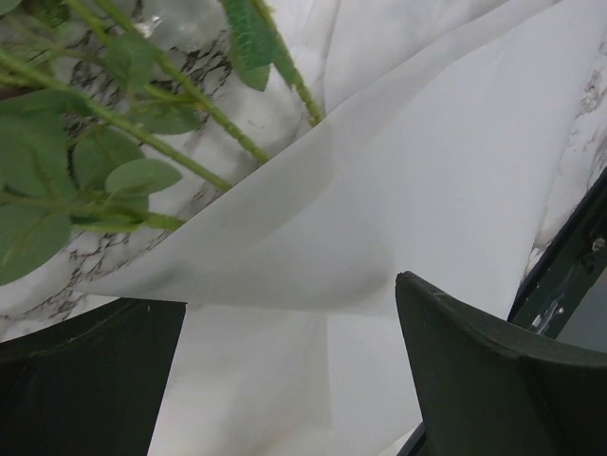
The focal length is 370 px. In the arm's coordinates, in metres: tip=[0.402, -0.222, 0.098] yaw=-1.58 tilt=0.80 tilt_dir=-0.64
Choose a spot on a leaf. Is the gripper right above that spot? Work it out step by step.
Leaf: at (144, 176)
Spot straight below the gripper: (225, 236)
Offset right in the picture: about -0.044 m
Offset up in the picture: about 0.040 m
Picture right, in the arm's axes = (cos(yaw), sin(yaw)) = (cos(-1.58), sin(-1.58)) = (-0.009, -1.000)
Picture up, in the arm's axes = (-sin(yaw), cos(yaw)) = (1.000, -0.009)
Move = offset right * picture right + offset up * picture up = -0.044 * (-0.009, -1.000) + 0.040 * (1.000, -0.009) = (0.040, 0.044) m
Target = tip + move = (0.402, -0.222) + (0.040, 0.044) = (0.442, -0.178) m
Length of the move = sqrt(0.040^2 + 0.044^2) = 0.059 m
Lined up (within 0.02 m)? 0.059 >= 0.02, so no
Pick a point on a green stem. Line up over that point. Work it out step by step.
Green stem: at (125, 24)
Spot straight below the gripper: (225, 236)
Offset right in the picture: about -0.043 m
Offset up in the picture: about 0.100 m
Picture right, in the arm's axes = (cos(yaw), sin(yaw)) = (cos(-1.58), sin(-1.58)) = (-0.009, -1.000)
Picture up, in the arm's axes = (-sin(yaw), cos(yaw)) = (1.000, -0.009)
Move = offset right * picture right + offset up * picture up = -0.043 * (-0.009, -1.000) + 0.100 * (1.000, -0.009) = (0.100, 0.042) m
Target = tip + move = (0.402, -0.222) + (0.100, 0.042) = (0.502, -0.180) m
Length of the move = sqrt(0.100^2 + 0.042^2) = 0.108 m
Lined up before moving (within 0.02 m)? 0.108 >= 0.02, so no
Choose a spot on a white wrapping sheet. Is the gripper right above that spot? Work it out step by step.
White wrapping sheet: at (298, 355)
Spot straight below the gripper: (225, 236)
Offset right in the picture: about 0.050 m
Offset up in the picture: about -0.097 m
Picture right, in the arm's axes = (cos(yaw), sin(yaw)) = (cos(-1.58), sin(-1.58)) = (-0.009, -1.000)
Picture up, in the arm's axes = (-sin(yaw), cos(yaw)) = (1.000, -0.009)
Move = offset right * picture right + offset up * picture up = 0.050 * (-0.009, -1.000) + (-0.097) * (1.000, -0.009) = (-0.097, -0.049) m
Target = tip + move = (0.402, -0.222) + (-0.097, -0.049) = (0.305, -0.271) m
Length of the move = sqrt((-0.097)^2 + (-0.049)^2) = 0.109 m
Lined up (within 0.02 m)? 0.109 >= 0.02, so no
